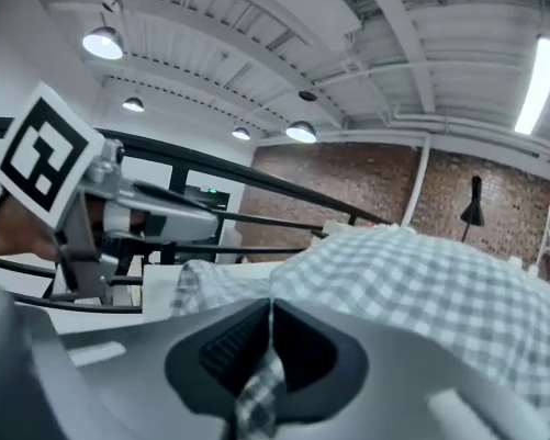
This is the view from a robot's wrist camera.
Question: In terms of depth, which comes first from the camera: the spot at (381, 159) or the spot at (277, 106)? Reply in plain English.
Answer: The spot at (381, 159) sits closer.

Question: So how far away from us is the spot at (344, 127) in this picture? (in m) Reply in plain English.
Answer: Approximately 3.2 metres.

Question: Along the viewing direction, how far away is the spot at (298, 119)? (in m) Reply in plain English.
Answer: Close to 4.1 metres.

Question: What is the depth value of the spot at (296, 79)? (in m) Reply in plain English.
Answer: Maybe 2.2 metres.

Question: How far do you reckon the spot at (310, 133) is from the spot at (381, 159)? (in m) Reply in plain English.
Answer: Just about 1.4 metres.

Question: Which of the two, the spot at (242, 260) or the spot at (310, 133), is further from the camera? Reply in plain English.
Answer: That's the spot at (242, 260).

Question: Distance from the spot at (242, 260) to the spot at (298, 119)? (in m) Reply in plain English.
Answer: Looks like 4.9 metres.

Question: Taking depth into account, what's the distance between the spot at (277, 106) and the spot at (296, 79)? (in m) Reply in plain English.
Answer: 1.6 metres or so.

